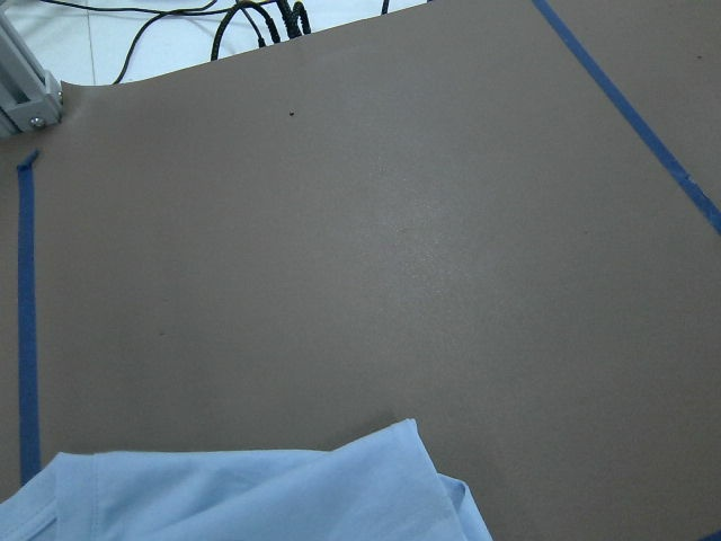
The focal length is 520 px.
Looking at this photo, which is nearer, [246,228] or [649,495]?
[649,495]

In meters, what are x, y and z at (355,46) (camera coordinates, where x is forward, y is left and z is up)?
(0.400, 0.005, 0.171)

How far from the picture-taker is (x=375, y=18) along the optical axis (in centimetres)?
41.6

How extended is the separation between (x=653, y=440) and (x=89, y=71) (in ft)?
2.038

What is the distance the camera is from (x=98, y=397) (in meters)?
0.275

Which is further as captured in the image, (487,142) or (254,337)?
(487,142)

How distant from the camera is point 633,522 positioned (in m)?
0.231

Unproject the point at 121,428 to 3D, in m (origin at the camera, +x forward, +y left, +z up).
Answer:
(0.266, 0.123, -0.082)

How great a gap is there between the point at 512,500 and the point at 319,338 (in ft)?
0.405

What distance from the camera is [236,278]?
1.004 ft

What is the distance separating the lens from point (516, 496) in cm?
24.0

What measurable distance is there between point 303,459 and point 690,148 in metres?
0.304

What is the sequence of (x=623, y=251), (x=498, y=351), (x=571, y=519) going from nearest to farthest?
(x=571, y=519), (x=498, y=351), (x=623, y=251)

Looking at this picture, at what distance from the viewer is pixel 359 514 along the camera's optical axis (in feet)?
0.782

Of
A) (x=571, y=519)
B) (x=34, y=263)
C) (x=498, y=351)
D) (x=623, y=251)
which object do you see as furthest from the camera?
(x=34, y=263)

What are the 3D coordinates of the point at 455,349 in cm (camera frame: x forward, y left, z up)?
(27.6, -5.0, -4.3)

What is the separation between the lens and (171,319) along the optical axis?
295 mm

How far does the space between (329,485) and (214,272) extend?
5.46 inches

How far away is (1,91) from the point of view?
340 millimetres

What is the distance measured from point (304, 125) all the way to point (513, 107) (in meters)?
0.145

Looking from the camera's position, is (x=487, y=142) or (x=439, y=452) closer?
(x=439, y=452)

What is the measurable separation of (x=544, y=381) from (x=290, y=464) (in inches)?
5.26

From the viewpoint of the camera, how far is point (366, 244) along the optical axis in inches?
12.30
